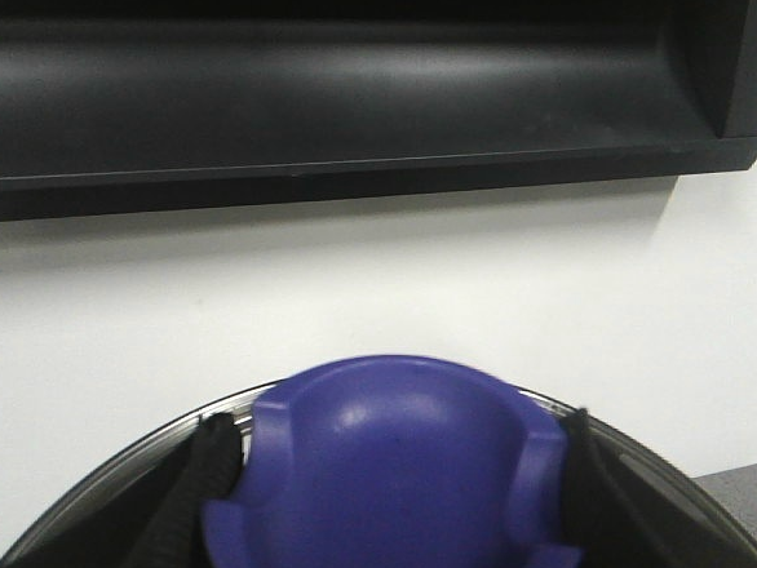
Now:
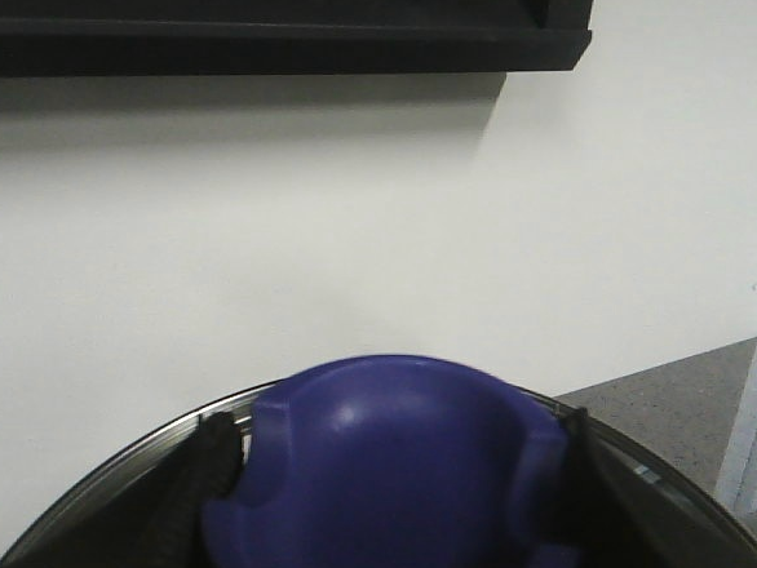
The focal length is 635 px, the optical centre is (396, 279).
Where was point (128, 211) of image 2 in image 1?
[367, 293]
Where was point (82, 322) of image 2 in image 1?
hidden
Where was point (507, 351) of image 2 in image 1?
[678, 423]
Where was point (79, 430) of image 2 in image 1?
hidden
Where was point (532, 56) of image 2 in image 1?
[710, 162]
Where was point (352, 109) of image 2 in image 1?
[542, 207]
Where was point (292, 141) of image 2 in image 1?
[493, 235]
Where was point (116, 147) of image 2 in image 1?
[363, 245]
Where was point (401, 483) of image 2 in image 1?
moved
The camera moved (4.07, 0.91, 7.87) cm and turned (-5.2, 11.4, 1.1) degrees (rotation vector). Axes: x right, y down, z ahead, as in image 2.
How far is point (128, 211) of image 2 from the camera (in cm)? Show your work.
In image 1: (367, 293)
Lens distortion: small
With the camera's turn undone = (367, 293) rotated by (5.2, -11.4, -1.1) degrees = (237, 236)
Disparity in x = 237 - 128 = 109 px
Pixels from centre = 237 - 396 = -159 px
Depth = (focal length · move right - pixels from centre · move ahead) / disparity = (635 · 4.07 - (-159) · 7.87) / 109 = (2584.45 - (-1251.33)) / 109 = 3835.78 / 109 = 35.2 cm
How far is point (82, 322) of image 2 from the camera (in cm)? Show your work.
In image 1: hidden, so can't triangulate
Depth ≈ 36.6 cm
